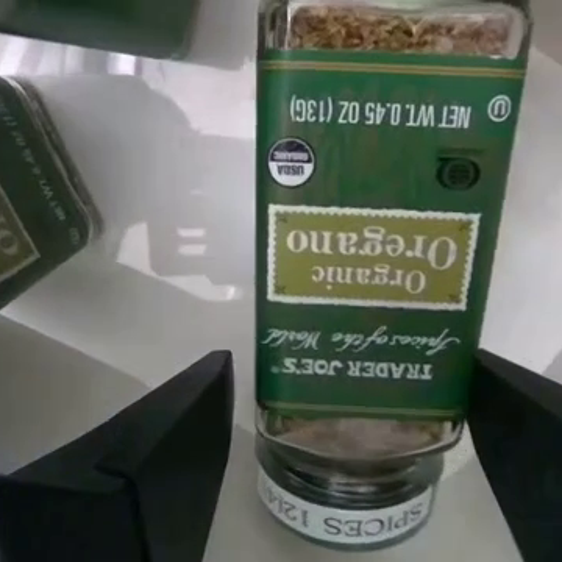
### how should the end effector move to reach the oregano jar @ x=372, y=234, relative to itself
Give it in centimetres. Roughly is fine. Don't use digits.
zero centimetres to the right / four centimetres up / two centimetres back

